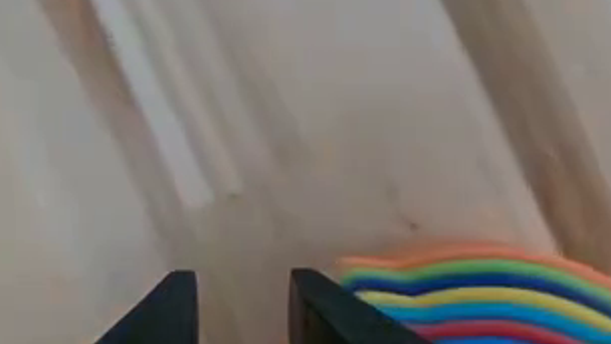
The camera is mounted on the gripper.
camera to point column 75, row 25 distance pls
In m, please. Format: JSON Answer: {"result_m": 0.192}
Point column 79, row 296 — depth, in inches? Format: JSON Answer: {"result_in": 7.6}
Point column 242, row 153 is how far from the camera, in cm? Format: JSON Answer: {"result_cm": 18.8}
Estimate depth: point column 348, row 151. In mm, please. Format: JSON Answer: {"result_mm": 186}
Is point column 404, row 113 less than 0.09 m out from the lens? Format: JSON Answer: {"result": false}
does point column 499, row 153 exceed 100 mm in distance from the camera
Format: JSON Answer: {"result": true}
